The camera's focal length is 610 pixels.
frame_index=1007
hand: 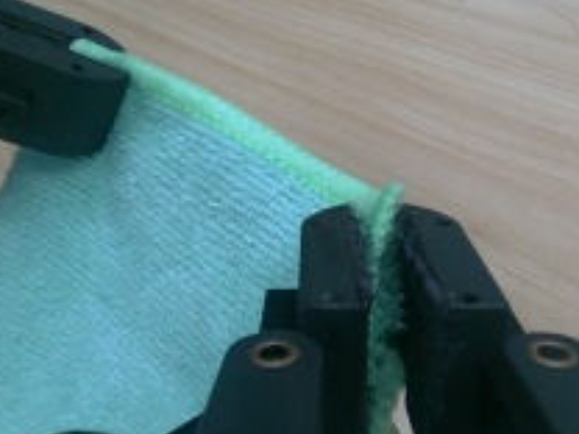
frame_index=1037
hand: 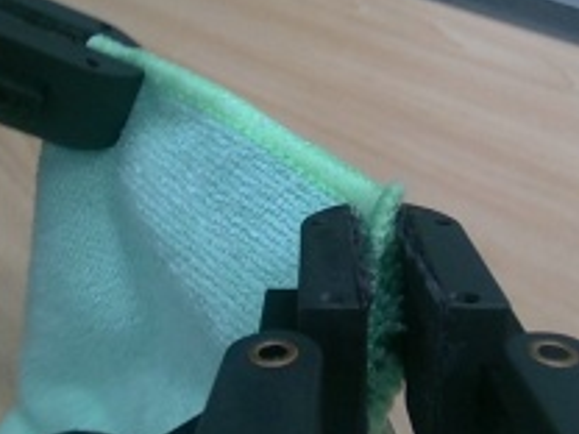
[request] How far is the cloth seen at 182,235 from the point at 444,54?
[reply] 29.1 cm
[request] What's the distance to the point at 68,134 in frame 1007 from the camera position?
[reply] 12.8 cm
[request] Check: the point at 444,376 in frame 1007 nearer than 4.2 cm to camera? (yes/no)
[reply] no
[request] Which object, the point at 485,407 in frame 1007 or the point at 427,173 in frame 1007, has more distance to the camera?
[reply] the point at 427,173 in frame 1007
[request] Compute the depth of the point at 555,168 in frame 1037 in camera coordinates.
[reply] 28.6 cm
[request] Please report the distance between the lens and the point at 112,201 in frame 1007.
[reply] 13.2 cm
